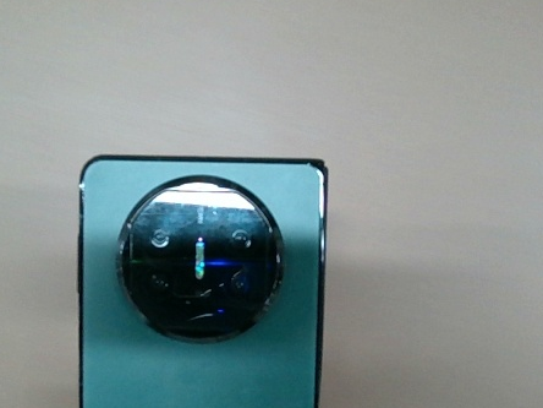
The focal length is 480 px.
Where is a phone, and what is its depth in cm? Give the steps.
Position in the image: (202, 250)
Endpoints: (81, 352), (319, 357)
Size in pixels = sqrt((319 - 81)^2 + (357 - 352)^2) = 238 px
Physical size: about 6.6 cm
Distance from the camera = focal length * physical size / size in pixels = 480 * 6.6 / 238 = 13.3 cm
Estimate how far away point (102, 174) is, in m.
0.127
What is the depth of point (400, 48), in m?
0.222
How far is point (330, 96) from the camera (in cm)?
22.5
